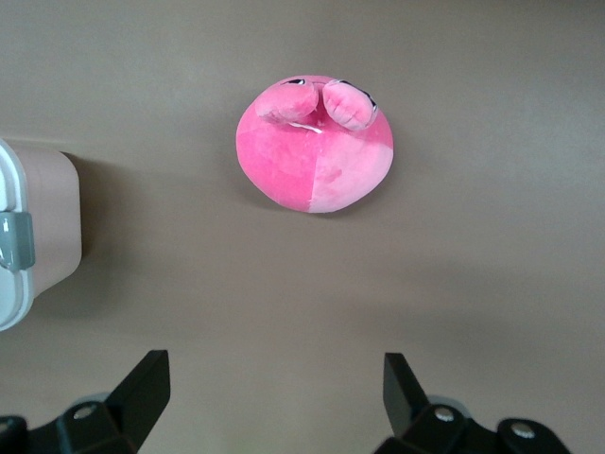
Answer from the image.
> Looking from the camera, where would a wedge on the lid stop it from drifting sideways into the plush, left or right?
Right.
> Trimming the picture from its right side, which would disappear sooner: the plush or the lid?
The plush.
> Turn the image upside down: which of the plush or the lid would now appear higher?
The lid.
